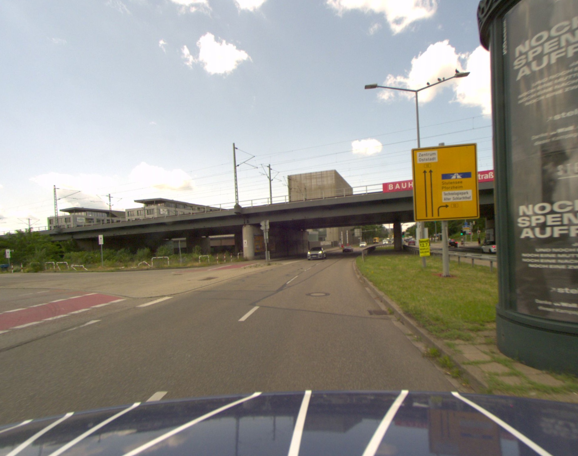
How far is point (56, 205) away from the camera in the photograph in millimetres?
57845

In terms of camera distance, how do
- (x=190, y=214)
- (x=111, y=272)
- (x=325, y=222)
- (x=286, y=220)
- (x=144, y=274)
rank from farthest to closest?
(x=190, y=214)
(x=325, y=222)
(x=286, y=220)
(x=111, y=272)
(x=144, y=274)

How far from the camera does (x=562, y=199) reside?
2.63 metres

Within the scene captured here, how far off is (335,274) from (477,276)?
7191 mm

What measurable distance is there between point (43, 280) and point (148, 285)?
1216cm

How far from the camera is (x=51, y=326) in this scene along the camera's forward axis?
686 centimetres

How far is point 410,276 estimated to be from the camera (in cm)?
1223

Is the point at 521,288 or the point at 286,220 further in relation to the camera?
the point at 286,220

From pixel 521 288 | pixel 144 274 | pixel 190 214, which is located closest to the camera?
pixel 521 288

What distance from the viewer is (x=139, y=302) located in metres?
9.56

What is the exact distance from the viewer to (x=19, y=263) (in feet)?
134

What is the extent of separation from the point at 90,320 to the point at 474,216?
1307 cm

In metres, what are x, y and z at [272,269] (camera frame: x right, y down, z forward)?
(-1.17, 3.11, 21.08)

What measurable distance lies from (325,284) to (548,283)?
9.66 meters

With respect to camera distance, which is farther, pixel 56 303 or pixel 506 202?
pixel 56 303

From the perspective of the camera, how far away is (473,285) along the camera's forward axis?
927cm

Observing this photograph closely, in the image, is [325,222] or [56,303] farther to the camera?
[325,222]

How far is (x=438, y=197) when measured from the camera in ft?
36.9

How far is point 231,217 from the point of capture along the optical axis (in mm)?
41311

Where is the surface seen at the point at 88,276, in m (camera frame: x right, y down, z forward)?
(-16.03, 3.99, 24.00)

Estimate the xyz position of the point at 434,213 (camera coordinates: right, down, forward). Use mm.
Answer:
(5919, -565, 11251)

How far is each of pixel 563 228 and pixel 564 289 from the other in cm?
60

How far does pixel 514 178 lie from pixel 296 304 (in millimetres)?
6181
